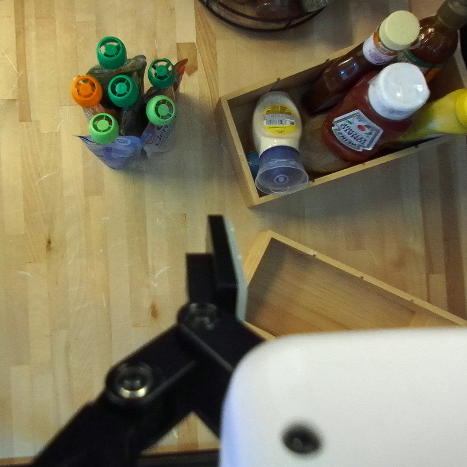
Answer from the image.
**Question:** Please check if the ketchup bottle at (365, 117)'s width goes beyond 4 cm.
**Answer:** Yes.

**Question:** Along the viewing direction, how far away is the pale squeeze bottle at (278, 139)?
**Answer:** 55 cm.

**Question:** Depth reading at the ketchup bottle at (365, 117)?
**Answer:** 49 cm.

